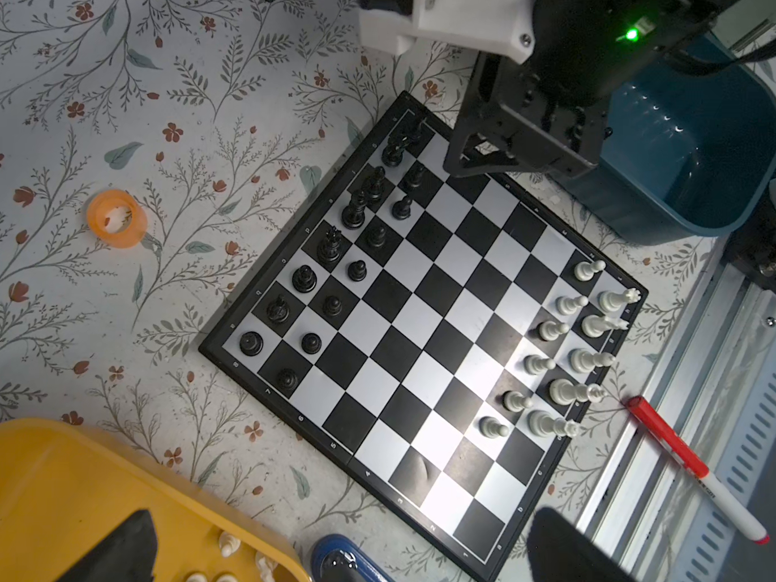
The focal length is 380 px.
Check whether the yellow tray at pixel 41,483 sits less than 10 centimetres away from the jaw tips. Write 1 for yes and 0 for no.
0
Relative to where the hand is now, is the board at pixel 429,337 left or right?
right
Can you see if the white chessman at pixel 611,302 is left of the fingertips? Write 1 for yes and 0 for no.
0
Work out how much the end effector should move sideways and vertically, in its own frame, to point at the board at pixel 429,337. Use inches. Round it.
3 inches right, then 3 inches down
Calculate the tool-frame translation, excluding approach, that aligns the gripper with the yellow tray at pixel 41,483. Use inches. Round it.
8 inches left, then 6 inches down
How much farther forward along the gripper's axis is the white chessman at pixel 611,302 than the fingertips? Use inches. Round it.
9 inches
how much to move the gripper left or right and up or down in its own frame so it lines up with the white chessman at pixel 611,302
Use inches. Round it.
9 inches right, then 2 inches down
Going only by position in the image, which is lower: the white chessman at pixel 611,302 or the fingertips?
the fingertips
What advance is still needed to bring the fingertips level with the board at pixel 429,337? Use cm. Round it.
21 centimetres
